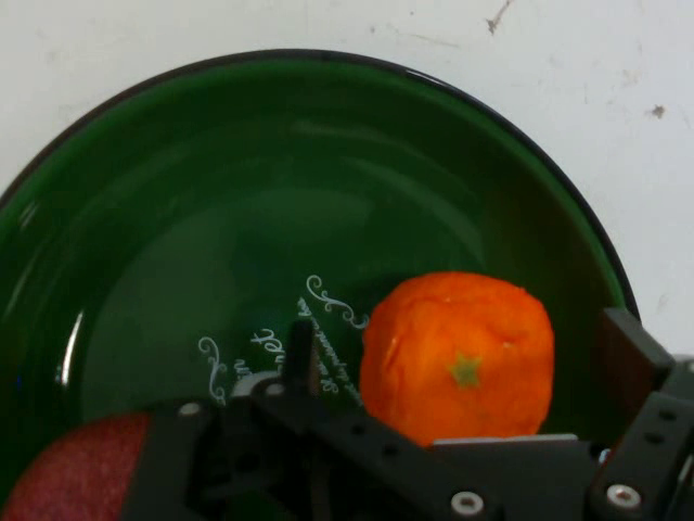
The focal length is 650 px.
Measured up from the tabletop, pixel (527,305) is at 2.0 in.
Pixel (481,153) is 1.0 in above the tabletop.
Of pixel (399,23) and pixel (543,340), pixel (399,23) is lower.
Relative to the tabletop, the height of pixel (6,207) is 1.4 in.
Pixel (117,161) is 0.9 in above the tabletop.
